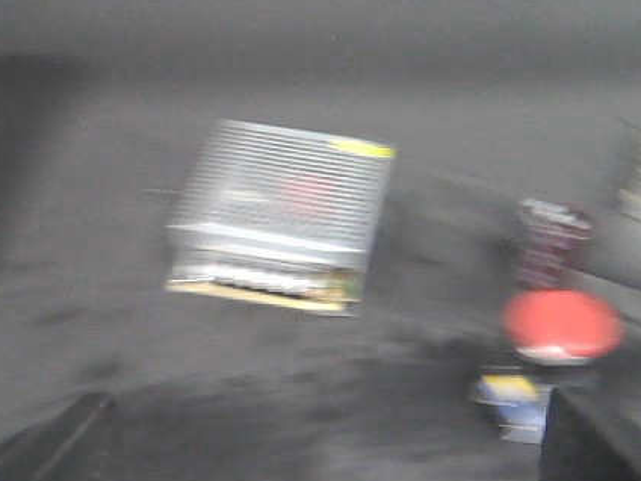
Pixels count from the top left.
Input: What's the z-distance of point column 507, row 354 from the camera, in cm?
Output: 42.1 centimetres
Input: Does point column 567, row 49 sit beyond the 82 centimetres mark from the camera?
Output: nope
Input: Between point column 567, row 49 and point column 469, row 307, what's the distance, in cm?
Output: 31.3 centimetres
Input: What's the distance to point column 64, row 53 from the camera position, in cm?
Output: 61.8 centimetres
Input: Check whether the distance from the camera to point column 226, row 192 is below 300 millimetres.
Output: nope
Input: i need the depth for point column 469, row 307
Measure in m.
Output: 0.443 metres
